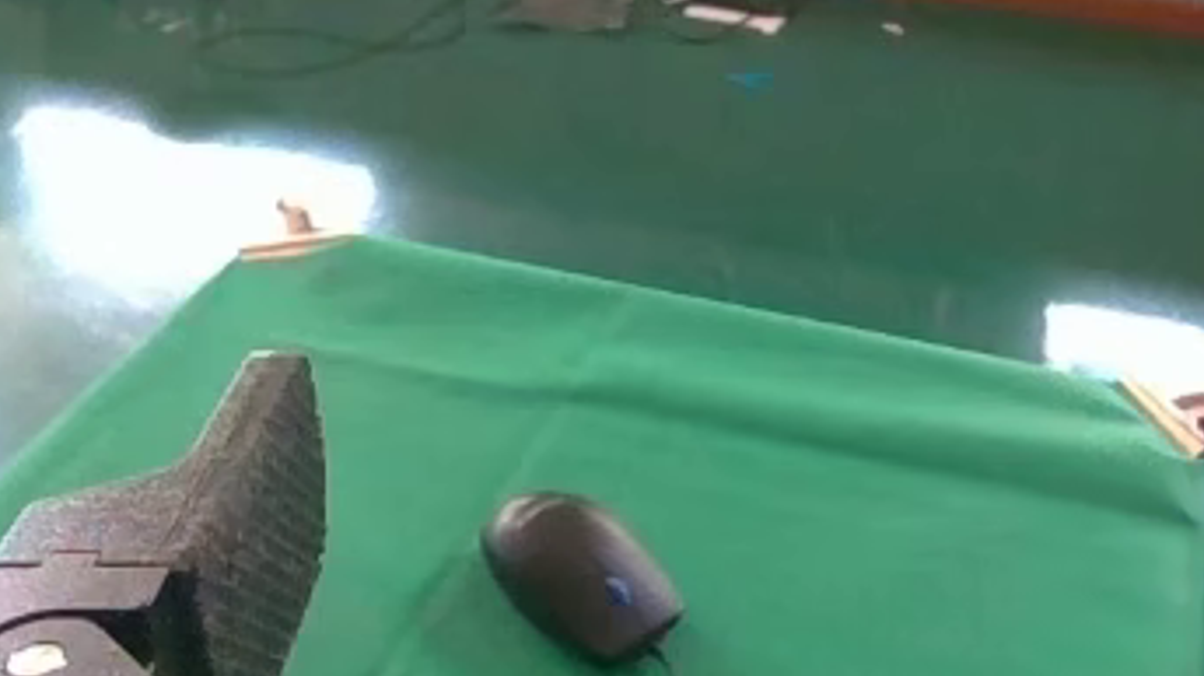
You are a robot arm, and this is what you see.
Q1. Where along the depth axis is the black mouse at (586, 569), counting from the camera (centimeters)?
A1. Maybe 66.2 centimeters.

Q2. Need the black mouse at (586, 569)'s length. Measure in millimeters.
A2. Roughly 96 millimeters at its longest.

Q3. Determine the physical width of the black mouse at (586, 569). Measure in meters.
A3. Just about 0.058 meters.

